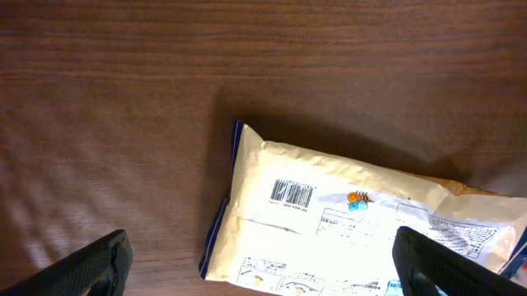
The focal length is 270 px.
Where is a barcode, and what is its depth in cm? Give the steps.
Pixel: (293, 192)
Opposite edges: (273, 188), (310, 197)
Apparent span = sqrt((310 - 273)^2 + (197 - 188)^2) = 38 px
True span ≈ 2.4 cm
Distance = focal length * true span / apparent span = 270 * 2.4 / 38 = 17.1 cm
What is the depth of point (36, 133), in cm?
18.6
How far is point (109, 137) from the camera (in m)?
0.189
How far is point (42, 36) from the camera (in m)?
0.167
